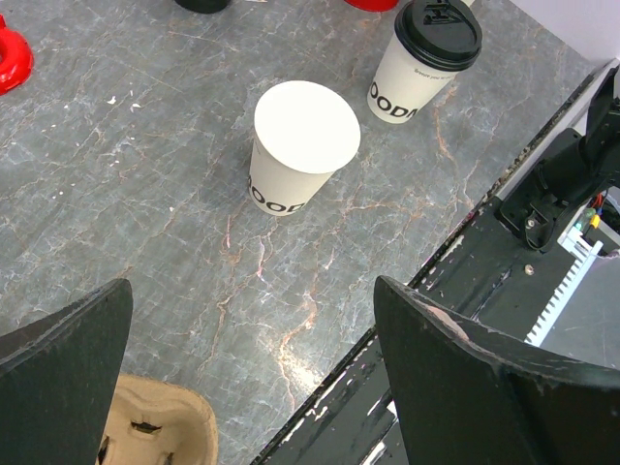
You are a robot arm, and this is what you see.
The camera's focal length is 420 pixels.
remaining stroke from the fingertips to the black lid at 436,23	33.3 cm
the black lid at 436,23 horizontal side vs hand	right
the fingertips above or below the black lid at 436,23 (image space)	below
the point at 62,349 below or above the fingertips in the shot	below
